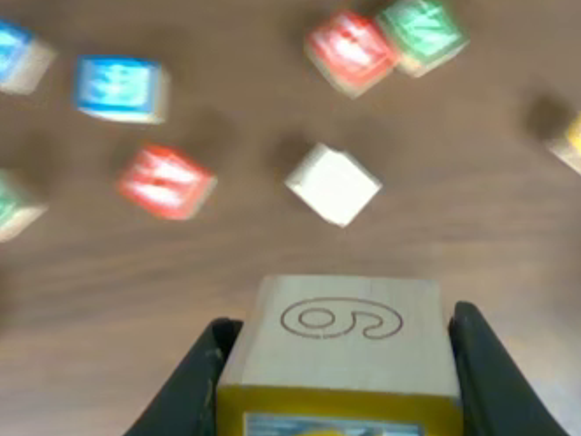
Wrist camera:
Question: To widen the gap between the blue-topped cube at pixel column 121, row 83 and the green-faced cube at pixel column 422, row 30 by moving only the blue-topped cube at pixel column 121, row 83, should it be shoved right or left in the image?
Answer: Left

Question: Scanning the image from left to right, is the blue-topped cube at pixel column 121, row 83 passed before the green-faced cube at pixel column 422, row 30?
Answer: Yes

